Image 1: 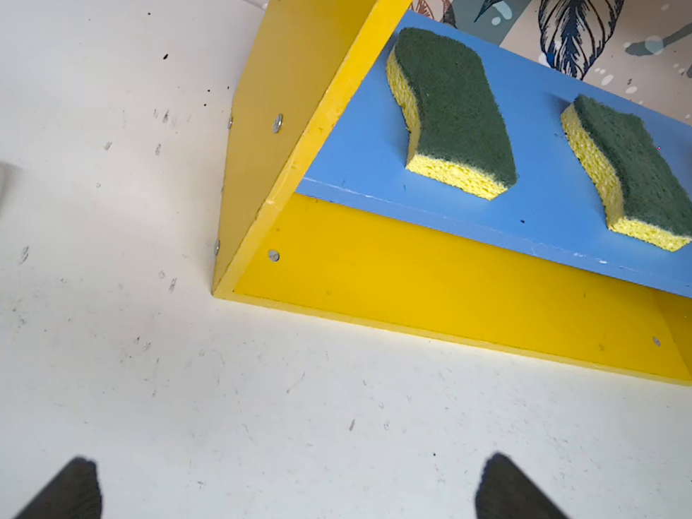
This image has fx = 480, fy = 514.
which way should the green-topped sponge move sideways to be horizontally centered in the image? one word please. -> left
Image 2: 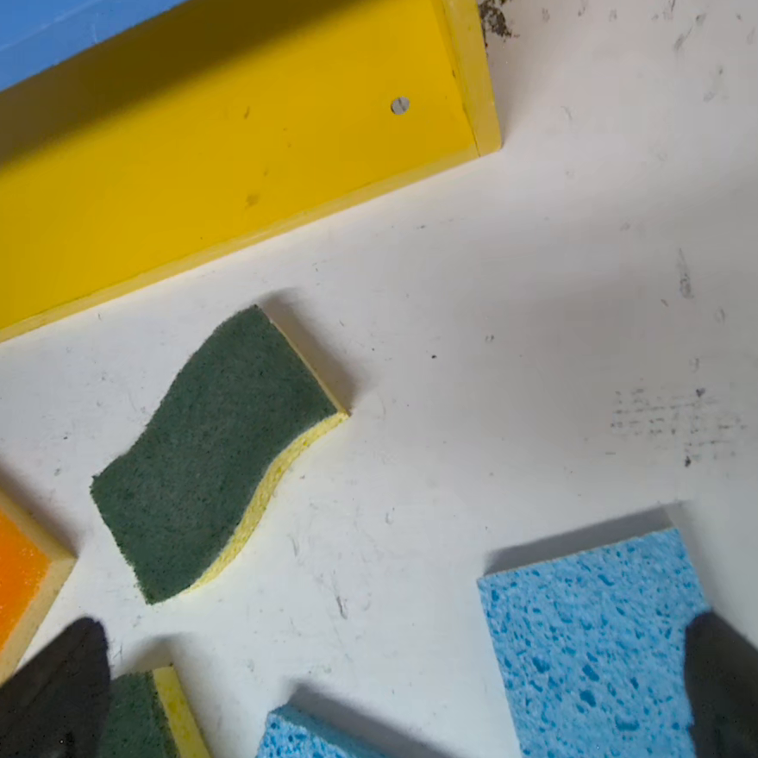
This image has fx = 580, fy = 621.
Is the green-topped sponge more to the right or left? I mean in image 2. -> left
